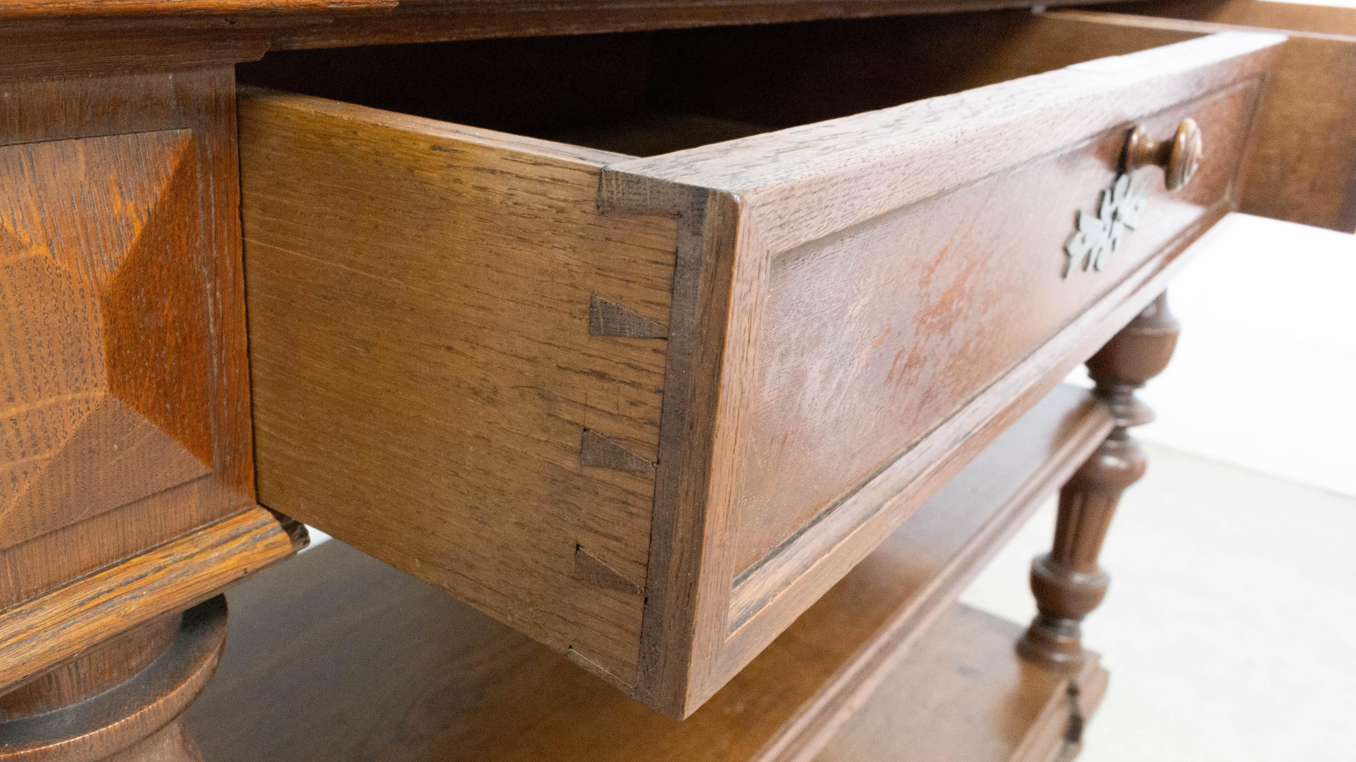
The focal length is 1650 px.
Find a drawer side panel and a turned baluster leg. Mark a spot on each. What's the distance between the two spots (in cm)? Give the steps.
Drawer side panel: at (457, 360), depth ≈ 43.3 cm
Turned baluster leg: at (1096, 493), depth ≈ 124.7 cm
Gap across the image ≈ 42.1 cm
Depth gap = 124.7 - 43.3 = 81.4 cm
Total distance = sqrt(gap across the image^2 + depth gap^2) = sqrt(42.1^2 + 81.4^2) = 91.6 cm
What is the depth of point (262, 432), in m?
0.484
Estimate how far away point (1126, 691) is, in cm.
141.1
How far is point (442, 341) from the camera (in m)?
0.434
